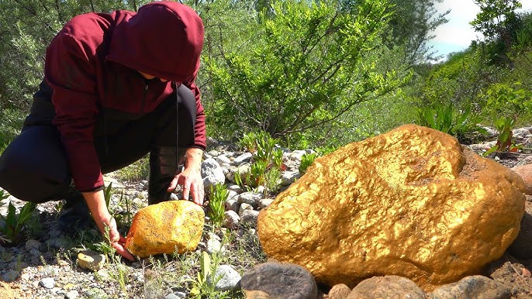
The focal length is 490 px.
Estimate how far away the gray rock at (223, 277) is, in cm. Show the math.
Opposite edges: (206, 278), (241, 278)
Real size ≈ 16.7 cm
Size in pixels = 241 - 206 = 35 px
Distance = focal length · real size / size in pixels = 490 · 16.7 / 35 = 233.8 cm
